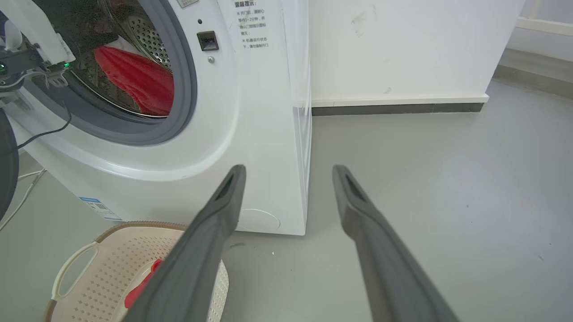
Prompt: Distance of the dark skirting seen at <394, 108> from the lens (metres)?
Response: Around 0.921m

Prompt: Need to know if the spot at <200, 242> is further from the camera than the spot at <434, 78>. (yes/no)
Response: No

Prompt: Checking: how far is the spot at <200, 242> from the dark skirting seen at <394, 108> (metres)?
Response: Around 1.011m

